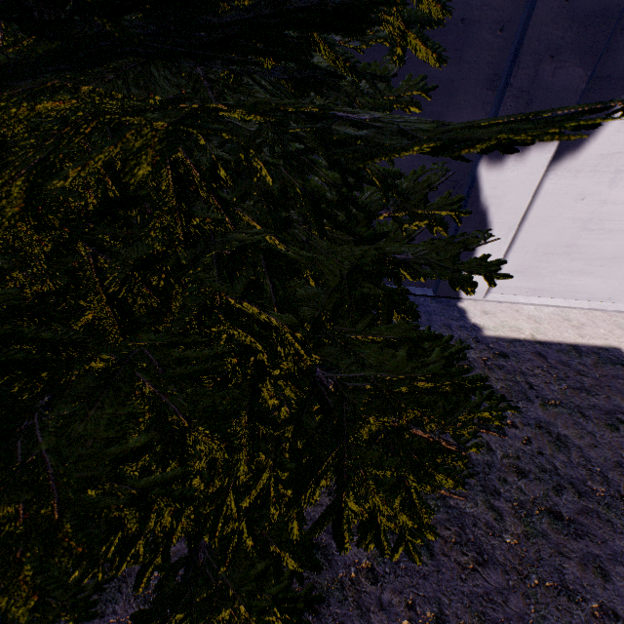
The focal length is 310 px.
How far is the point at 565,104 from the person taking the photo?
4016 mm

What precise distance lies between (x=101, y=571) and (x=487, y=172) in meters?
6.51

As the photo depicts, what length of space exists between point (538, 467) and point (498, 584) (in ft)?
4.95

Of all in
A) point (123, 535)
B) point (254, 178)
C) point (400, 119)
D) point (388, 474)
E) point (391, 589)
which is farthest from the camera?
point (391, 589)

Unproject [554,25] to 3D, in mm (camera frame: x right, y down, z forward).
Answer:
(2760, -3260, 3555)

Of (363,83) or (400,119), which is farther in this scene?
(363,83)

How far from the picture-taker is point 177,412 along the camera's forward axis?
3.69 ft

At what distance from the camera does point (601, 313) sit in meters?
6.02

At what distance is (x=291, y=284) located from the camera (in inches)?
92.1

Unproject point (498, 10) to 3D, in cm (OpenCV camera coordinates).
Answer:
(220, -356, 368)

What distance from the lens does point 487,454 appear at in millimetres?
4105

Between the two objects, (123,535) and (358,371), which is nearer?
(358,371)

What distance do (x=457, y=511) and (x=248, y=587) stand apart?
8.55ft

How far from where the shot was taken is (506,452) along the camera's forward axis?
412 centimetres

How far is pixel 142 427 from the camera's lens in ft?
6.12

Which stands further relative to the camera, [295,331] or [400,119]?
[295,331]

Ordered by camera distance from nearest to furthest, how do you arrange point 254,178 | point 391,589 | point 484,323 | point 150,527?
1. point 254,178
2. point 150,527
3. point 391,589
4. point 484,323

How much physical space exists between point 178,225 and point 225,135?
2.48ft

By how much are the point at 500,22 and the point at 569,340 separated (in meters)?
4.93

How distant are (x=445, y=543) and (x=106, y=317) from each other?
13.1ft

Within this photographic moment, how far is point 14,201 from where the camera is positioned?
0.69 metres

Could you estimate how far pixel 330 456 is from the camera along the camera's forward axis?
136 centimetres

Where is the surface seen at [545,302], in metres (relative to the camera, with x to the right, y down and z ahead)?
(4.63, -0.18, 6.18)
